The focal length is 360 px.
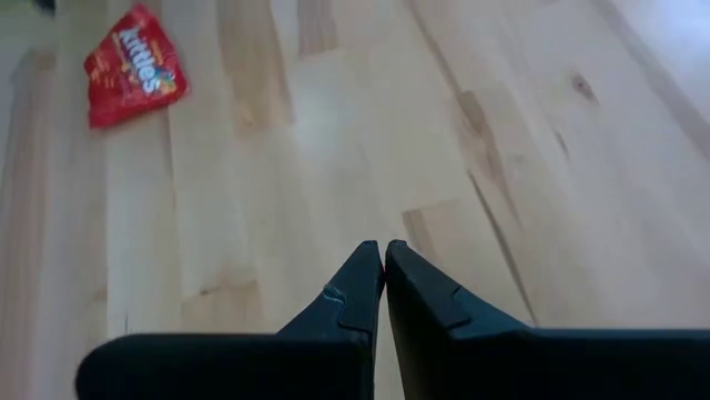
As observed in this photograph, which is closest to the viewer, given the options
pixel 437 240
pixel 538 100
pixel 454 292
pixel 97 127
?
pixel 454 292

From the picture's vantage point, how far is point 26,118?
27.4 centimetres

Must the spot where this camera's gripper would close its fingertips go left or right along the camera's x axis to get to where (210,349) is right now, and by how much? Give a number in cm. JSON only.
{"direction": "left", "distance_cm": 2.4}

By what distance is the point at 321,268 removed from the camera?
20.1cm

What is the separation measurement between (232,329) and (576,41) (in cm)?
27.6

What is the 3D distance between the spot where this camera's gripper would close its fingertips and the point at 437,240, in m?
0.096

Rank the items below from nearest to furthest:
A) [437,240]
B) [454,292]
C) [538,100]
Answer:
[454,292], [437,240], [538,100]

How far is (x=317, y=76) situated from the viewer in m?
0.251

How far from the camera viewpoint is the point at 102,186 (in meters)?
0.241

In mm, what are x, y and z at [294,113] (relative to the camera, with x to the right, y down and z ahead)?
(-38, -59, 242)

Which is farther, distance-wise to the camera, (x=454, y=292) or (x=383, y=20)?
(x=383, y=20)

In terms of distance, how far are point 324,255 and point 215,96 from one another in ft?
0.471

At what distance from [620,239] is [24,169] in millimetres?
383

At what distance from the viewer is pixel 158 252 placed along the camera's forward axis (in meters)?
0.218

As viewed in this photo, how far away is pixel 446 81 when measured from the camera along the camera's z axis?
0.771 ft

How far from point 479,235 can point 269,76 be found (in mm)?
178

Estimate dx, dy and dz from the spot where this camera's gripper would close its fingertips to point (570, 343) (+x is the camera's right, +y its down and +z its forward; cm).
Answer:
(1.1, -0.5, -7.4)

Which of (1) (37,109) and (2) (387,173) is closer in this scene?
(2) (387,173)

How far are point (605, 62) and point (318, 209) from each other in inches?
7.94

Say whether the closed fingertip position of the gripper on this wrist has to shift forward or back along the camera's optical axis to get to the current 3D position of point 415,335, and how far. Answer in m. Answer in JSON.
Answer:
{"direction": "back", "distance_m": 0.035}

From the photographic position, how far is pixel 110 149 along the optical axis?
0.252 metres

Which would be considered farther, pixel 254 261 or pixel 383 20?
pixel 383 20

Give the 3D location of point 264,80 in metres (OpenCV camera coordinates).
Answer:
(-0.062, -0.086, 0.256)

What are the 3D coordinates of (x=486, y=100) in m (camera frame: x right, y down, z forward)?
(0.085, -0.063, 0.226)

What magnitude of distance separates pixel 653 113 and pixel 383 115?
15.8cm

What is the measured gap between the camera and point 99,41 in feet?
0.970

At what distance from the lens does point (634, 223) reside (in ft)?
0.616
